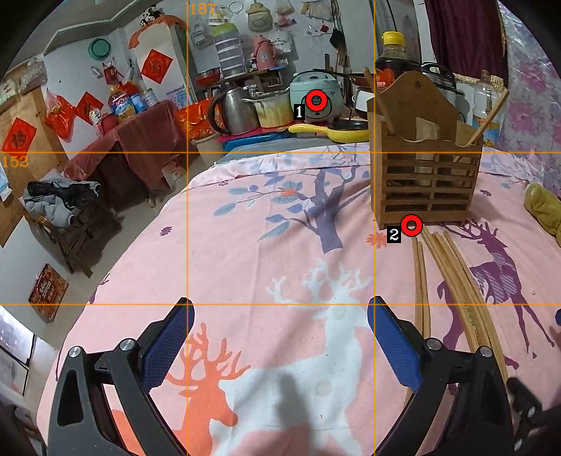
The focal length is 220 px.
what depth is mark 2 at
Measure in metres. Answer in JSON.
{"value_m": 0.244}
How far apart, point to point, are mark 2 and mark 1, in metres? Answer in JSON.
{"value_m": 0.668}
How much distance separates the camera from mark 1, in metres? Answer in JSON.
{"value_m": 0.683}
